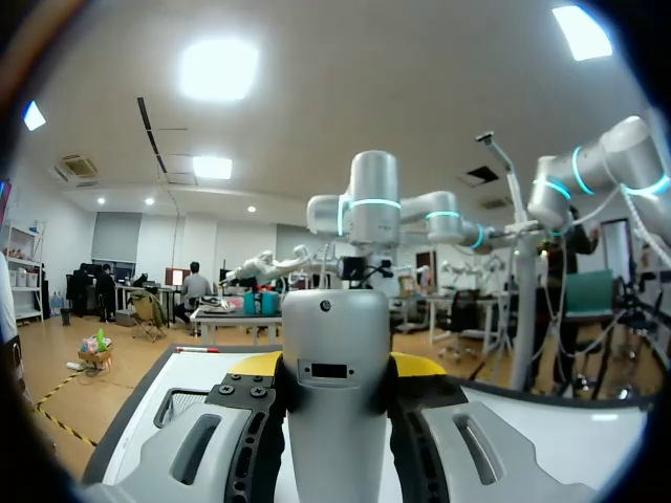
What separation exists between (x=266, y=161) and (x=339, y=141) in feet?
3.577

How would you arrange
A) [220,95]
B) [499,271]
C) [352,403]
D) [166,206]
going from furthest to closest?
1. [166,206]
2. [499,271]
3. [220,95]
4. [352,403]

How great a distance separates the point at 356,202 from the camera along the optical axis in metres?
0.398

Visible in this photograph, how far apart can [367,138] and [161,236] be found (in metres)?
4.622

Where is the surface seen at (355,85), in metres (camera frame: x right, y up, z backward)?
(0.128, 1.506, -1.484)

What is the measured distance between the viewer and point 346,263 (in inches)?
15.24

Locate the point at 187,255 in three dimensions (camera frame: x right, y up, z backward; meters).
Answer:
(-3.325, 0.094, -3.976)

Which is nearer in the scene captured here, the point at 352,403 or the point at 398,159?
the point at 352,403

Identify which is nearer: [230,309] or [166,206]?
[230,309]

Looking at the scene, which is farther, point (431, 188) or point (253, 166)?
point (431, 188)

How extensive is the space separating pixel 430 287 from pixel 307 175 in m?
3.718

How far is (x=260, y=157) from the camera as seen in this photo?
2.659 meters

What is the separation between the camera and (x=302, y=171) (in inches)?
122.74

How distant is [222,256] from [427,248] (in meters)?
5.185

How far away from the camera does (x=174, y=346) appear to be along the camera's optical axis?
20.56 inches

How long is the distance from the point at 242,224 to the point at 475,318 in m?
4.883

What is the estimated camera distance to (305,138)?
2.326 metres

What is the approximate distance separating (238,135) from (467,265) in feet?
13.009

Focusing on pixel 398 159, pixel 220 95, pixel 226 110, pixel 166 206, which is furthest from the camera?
pixel 166 206

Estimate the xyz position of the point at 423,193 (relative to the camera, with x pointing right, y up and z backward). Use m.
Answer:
(1.484, 1.199, -3.713)

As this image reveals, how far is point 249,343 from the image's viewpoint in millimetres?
2912

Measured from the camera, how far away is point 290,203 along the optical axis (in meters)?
4.161

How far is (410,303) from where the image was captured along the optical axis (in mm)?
4755
